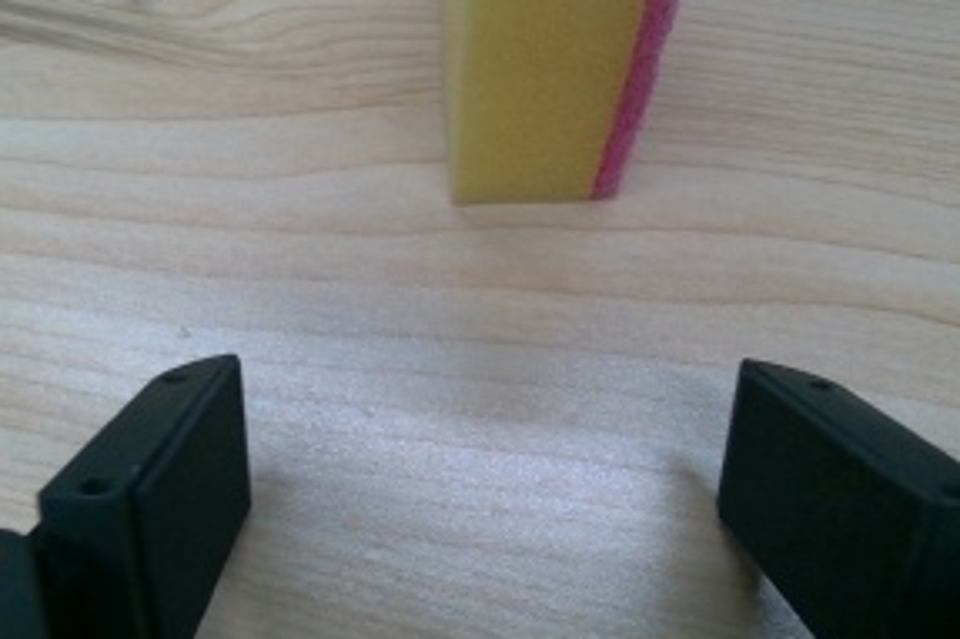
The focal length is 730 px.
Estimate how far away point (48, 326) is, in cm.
12.0
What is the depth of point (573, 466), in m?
0.110
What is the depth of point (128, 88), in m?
0.147
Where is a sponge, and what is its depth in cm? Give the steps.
Location: (553, 41)
Opposite edges: (446, 92), (650, 92)
Span in pixels = 650 − 446 = 204 px
Physical span ≈ 3.1 cm
Depth = focal length × physical span / span in pixels = 730 × 3.1 / 204 = 11.1 cm
